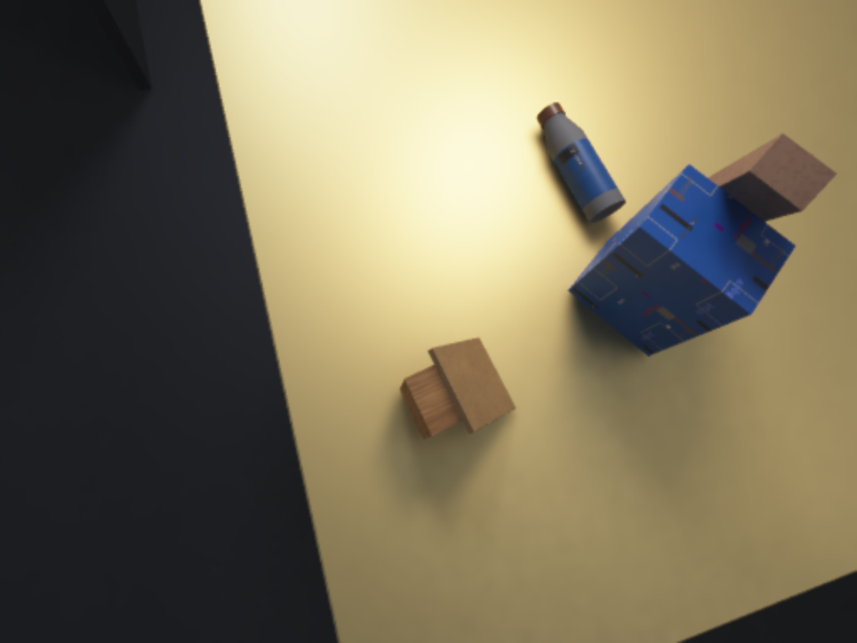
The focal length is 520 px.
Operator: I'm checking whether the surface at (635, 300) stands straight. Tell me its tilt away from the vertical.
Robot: 0°.
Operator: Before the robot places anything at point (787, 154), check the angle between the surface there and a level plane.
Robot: 25°.
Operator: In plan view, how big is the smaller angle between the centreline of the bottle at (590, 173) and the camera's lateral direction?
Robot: 64°.
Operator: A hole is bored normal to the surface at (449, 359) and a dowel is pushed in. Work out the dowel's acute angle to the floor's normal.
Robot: 45°.
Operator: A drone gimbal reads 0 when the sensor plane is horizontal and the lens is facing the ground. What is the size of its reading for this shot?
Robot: 18°.
